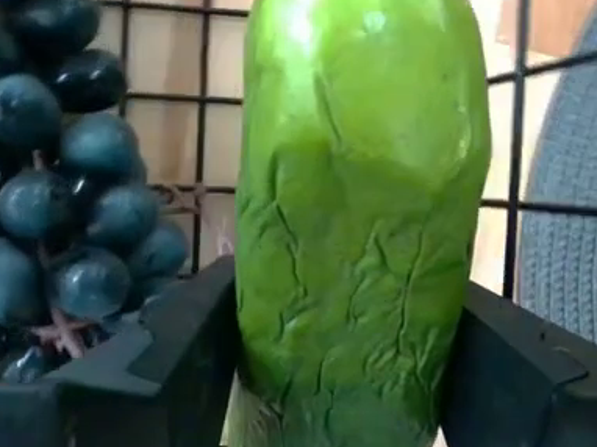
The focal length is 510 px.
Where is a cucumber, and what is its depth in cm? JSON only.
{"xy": [366, 108], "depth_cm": 6.5}
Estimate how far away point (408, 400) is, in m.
0.081
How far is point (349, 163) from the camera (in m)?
0.067
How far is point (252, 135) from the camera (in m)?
0.072
